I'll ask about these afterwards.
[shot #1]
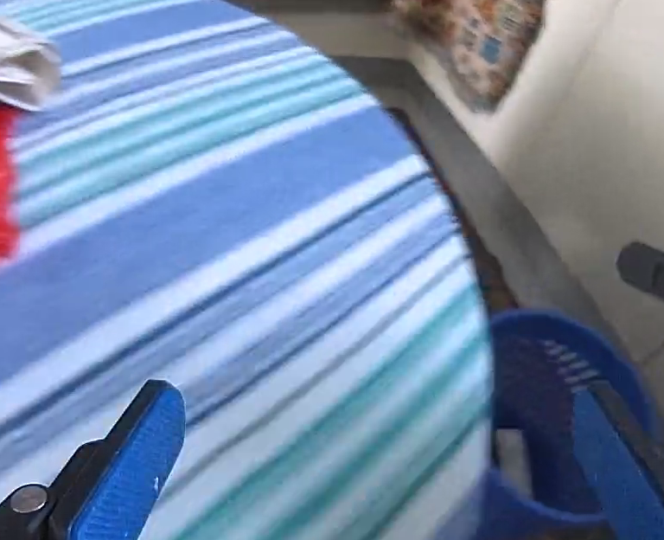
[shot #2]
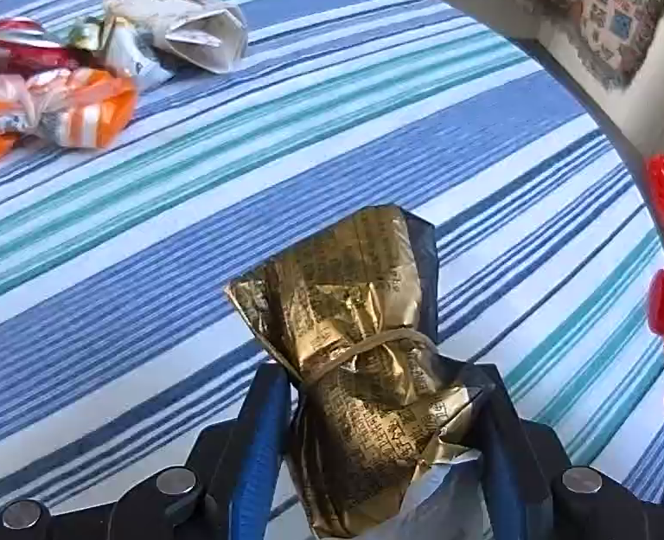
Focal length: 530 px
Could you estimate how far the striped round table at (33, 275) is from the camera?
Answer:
21.1 cm
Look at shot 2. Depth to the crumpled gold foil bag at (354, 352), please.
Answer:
10.3 cm
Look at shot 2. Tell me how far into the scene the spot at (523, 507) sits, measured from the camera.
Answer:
7.1 cm
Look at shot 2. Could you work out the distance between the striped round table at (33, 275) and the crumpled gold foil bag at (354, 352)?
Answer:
17.6 cm
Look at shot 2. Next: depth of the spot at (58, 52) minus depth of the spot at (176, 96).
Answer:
-4.1 cm
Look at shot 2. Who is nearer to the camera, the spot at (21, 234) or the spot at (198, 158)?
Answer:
The spot at (21, 234)
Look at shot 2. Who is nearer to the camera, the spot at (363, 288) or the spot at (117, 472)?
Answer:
The spot at (363, 288)
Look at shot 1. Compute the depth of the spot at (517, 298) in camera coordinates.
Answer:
95.5 cm
